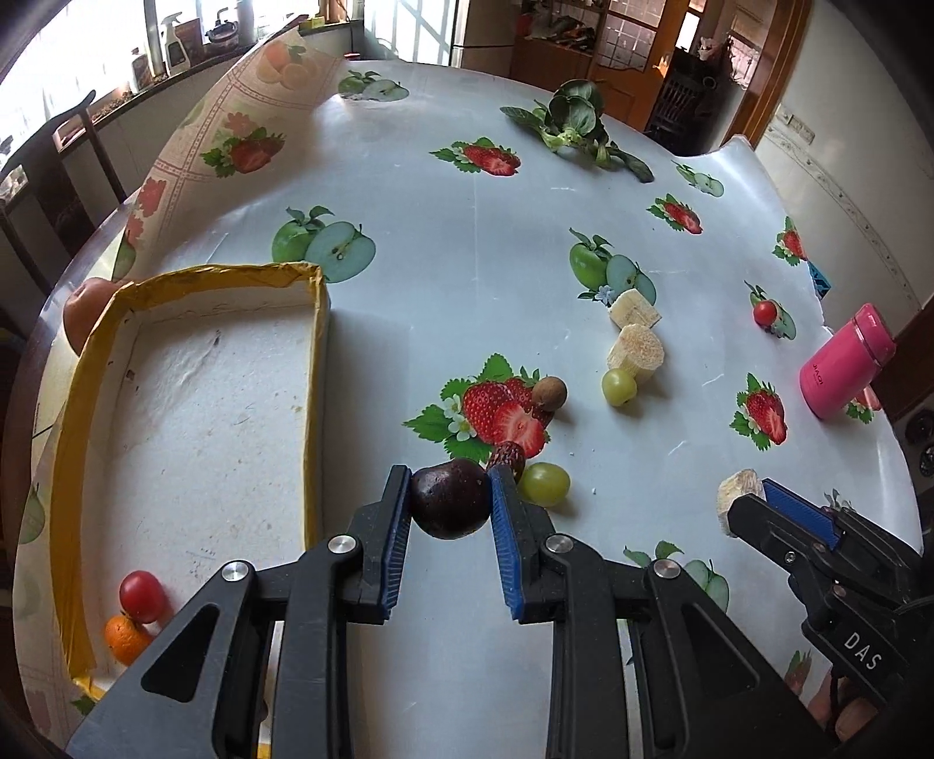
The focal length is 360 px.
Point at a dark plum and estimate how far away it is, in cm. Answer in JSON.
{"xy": [450, 497], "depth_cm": 10.6}
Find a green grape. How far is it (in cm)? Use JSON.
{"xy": [544, 483], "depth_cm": 18.4}
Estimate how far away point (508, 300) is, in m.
0.264
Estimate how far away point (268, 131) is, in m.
0.292
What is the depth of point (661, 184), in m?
0.372
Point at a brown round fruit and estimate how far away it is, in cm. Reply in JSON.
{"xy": [550, 393], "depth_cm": 21.2}
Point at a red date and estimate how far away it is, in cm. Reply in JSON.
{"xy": [506, 454], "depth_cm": 19.3}
